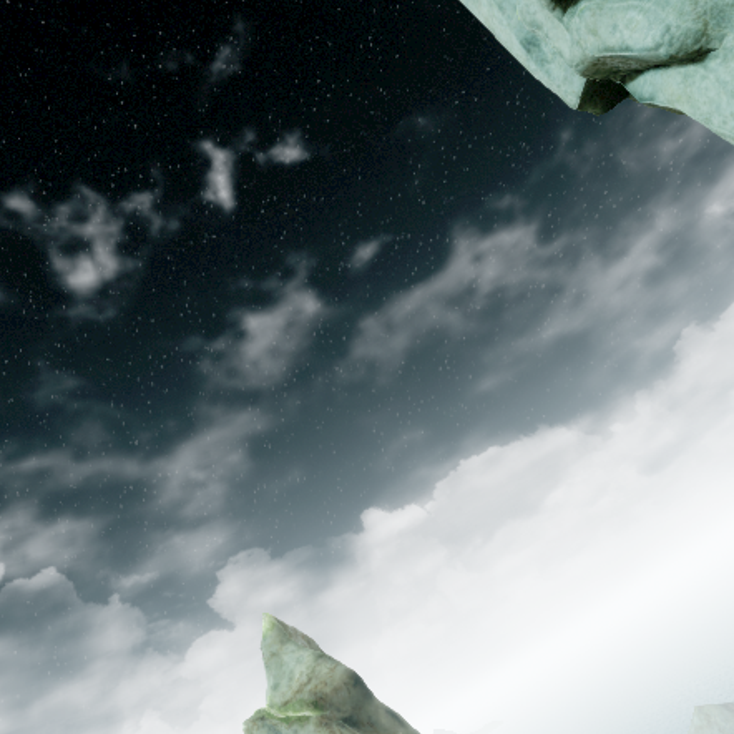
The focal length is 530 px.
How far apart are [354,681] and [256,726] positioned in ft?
24.2

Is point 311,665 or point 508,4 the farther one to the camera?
point 311,665

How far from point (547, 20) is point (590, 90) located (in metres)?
1.32

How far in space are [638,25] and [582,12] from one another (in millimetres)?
726

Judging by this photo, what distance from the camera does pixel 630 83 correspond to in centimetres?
664

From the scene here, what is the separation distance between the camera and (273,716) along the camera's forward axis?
39797mm

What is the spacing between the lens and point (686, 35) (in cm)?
524

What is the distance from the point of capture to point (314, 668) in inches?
1669

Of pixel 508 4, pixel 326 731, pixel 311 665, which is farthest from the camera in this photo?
pixel 311 665

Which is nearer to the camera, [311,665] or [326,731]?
[326,731]

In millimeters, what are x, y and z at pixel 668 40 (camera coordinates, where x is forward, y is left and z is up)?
(5353, -3150, 3453)

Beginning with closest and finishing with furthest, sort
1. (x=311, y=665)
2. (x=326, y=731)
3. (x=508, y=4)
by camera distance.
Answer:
(x=508, y=4) < (x=326, y=731) < (x=311, y=665)

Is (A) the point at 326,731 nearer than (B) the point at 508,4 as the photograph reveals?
No

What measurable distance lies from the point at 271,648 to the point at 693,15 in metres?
48.3

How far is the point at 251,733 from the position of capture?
1550 inches

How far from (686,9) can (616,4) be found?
0.76 metres

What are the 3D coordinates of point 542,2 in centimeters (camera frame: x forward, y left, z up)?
(609, -211, 445)

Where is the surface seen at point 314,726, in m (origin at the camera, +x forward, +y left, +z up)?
(39.05, 3.73, -24.29)

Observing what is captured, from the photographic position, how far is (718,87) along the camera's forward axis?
543 centimetres

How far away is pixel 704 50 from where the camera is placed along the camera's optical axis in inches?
210

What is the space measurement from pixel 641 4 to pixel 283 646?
47983mm

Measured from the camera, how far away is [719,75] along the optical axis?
17.6 feet

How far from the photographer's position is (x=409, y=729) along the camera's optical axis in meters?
40.7
